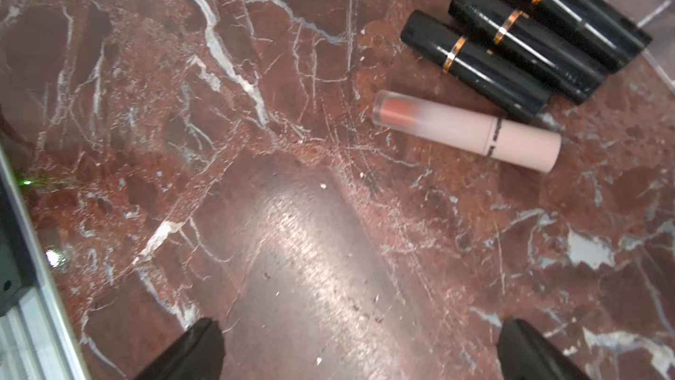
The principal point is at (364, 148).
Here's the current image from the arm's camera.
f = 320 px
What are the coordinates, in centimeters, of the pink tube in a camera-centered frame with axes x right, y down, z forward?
6.0, -0.8, 15.6
